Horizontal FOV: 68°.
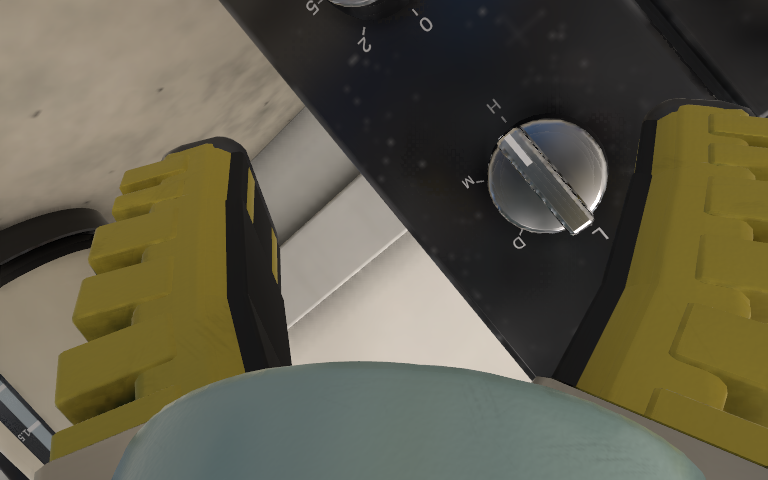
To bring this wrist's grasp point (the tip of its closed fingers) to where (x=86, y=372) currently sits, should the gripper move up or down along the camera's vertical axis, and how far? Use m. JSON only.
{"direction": "down", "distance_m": 0.025}

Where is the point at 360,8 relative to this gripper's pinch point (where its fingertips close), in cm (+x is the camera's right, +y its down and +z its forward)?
(-1.9, -7.0, 7.3)

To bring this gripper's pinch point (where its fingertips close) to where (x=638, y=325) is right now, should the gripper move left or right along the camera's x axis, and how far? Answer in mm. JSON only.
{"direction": "right", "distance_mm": 19}

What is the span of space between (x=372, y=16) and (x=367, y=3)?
0.014 metres

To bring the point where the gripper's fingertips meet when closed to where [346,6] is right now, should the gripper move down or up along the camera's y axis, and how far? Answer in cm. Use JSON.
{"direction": "up", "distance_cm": 7.0}

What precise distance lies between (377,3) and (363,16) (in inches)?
0.50

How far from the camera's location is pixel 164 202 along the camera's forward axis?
10.3 centimetres

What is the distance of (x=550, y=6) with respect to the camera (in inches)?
7.53

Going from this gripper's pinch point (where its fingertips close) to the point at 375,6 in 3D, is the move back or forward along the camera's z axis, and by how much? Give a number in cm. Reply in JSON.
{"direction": "forward", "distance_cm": 7.3}

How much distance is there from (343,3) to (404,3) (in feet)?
0.079

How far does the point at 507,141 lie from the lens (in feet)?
0.562

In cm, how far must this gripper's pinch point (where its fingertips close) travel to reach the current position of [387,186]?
10.4

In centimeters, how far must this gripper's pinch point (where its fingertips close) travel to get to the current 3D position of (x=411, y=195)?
10.2

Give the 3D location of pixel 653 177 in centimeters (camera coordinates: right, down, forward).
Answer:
(4.3, -1.0, 9.0)

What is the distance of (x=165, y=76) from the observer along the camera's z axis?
37.6cm

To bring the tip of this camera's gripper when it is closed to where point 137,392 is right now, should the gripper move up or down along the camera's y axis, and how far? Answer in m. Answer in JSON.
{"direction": "down", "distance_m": 0.027}

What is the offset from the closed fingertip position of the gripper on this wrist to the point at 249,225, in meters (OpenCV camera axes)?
(-0.035, 0.005, -0.013)

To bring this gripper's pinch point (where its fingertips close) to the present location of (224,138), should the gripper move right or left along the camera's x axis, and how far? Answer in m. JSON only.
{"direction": "left", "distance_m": 0.044}

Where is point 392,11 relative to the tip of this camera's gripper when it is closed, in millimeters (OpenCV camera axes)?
(-8, -73, 84)

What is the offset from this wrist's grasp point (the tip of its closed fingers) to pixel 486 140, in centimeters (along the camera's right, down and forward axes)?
(2.6, -2.9, 8.9)
